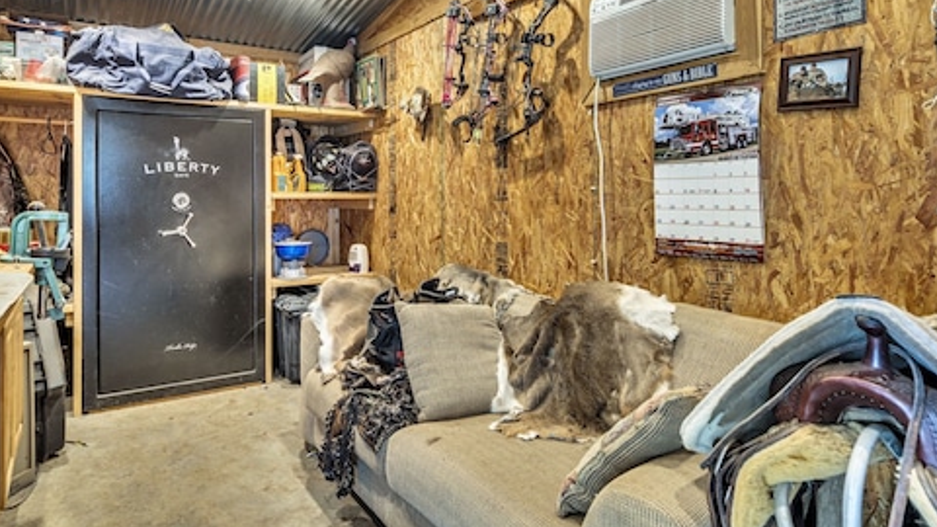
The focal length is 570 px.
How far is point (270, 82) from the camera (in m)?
4.09
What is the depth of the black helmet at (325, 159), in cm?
452.0
